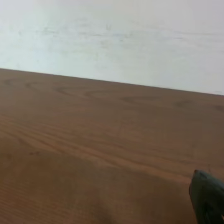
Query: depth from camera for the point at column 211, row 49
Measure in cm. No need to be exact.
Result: About 53 centimetres.
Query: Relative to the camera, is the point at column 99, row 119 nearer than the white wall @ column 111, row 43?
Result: Yep.
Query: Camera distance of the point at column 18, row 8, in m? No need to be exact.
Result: About 0.61 metres.
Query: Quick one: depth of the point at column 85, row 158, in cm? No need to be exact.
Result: About 34 centimetres.
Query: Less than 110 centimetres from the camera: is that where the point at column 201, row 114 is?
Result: Yep.
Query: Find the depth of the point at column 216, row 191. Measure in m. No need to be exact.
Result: About 0.08 metres.
